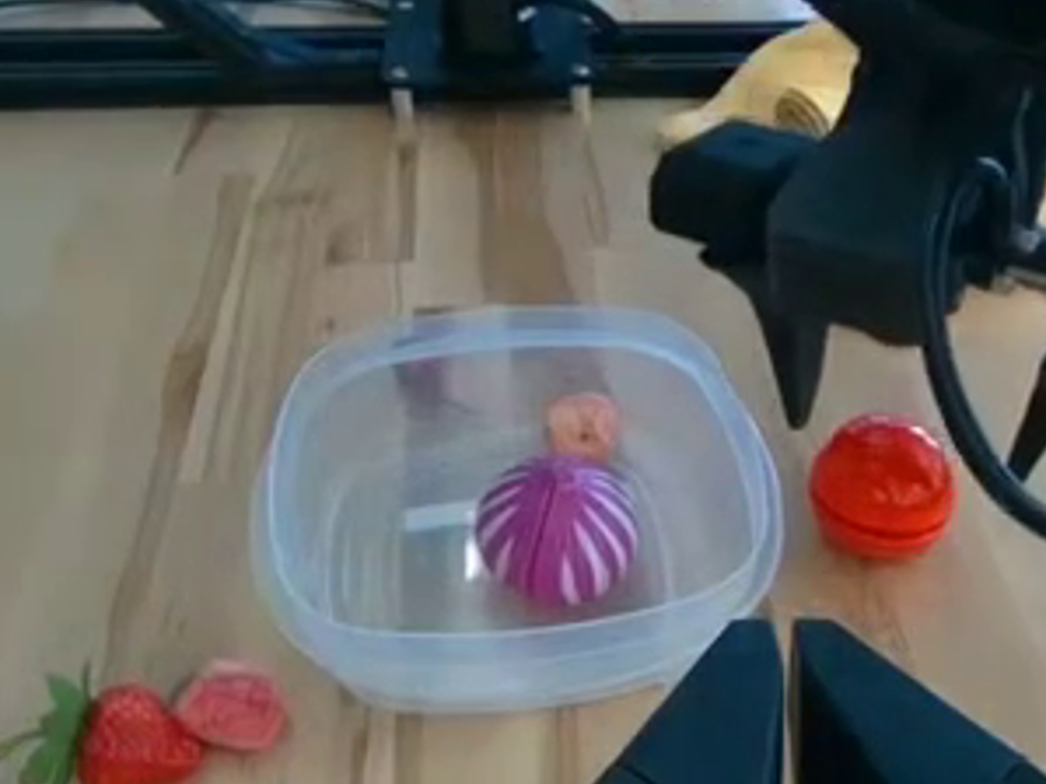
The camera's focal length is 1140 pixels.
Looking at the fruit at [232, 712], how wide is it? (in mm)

33 mm.

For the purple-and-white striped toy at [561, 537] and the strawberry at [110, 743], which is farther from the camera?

The purple-and-white striped toy.

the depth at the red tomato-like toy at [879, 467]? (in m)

0.423 m.

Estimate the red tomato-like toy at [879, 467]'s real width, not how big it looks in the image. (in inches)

2.1 in.

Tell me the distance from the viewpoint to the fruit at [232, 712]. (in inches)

13.9 in.

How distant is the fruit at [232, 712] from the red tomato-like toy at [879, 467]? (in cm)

23.8 cm.

